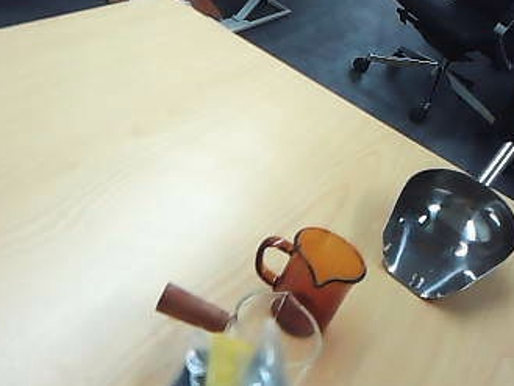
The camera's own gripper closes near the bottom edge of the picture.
Q: How far does the cup at (324, 266) sit from the gripper fingertips? Say it as you would aloud.
A: Forty-three centimetres.
